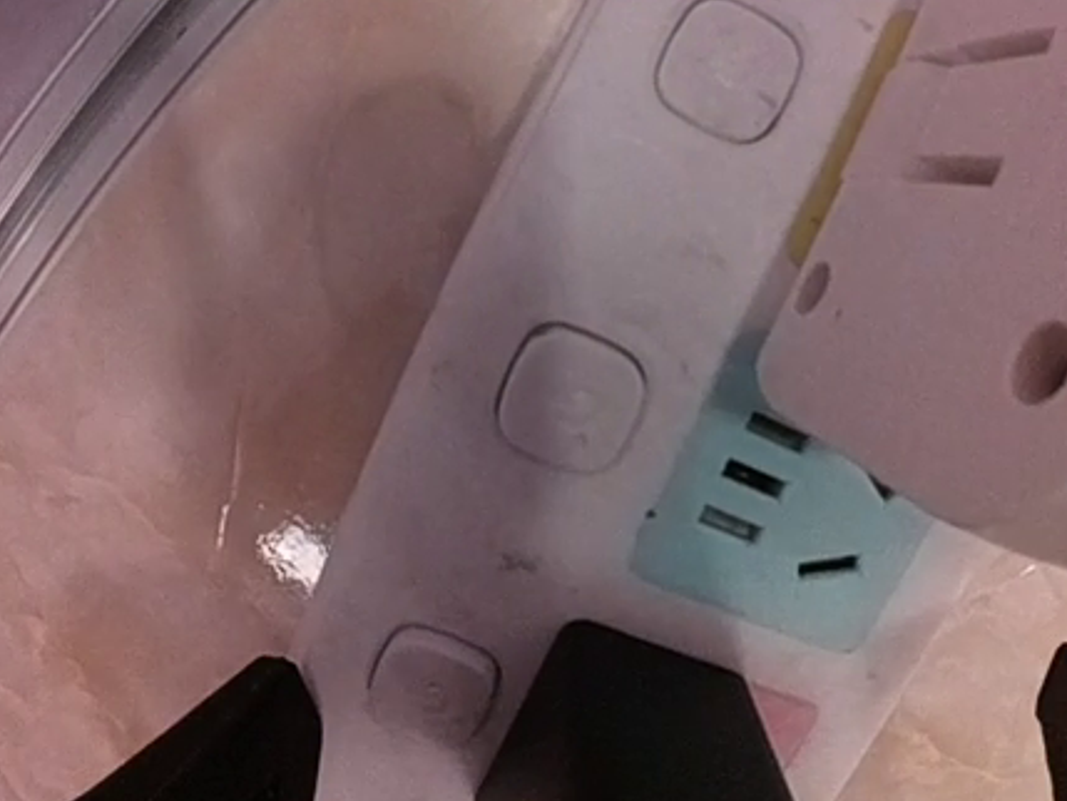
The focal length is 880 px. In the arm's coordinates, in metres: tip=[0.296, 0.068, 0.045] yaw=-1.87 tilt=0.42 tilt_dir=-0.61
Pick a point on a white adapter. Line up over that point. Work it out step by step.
White adapter: pixel (1055, 314)
Where the gripper would land: (674, 707)
Gap right in the image: about 0.021 m
Gap up in the image: about 0.049 m
Image right, in the arm's axes = (cos(yaw), sin(yaw)) = (cos(-1.87), sin(-1.87)) = (-0.295, -0.956)
Image up, in the arm's axes = (-sin(yaw), cos(yaw)) = (0.956, -0.295)
Move = gap right * image right + gap up * image up = 0.021 * (-0.295, -0.956) + 0.049 * (0.956, -0.295) = (0.041, -0.035) m
Target = tip + move = (0.296, 0.068) + (0.041, -0.035) = (0.337, 0.033) m
Distance to move = sqrt(0.041^2 + (-0.035)^2) = 0.054 m
Already lined up (within 0.02 m)? 0.054 >= 0.02, so no
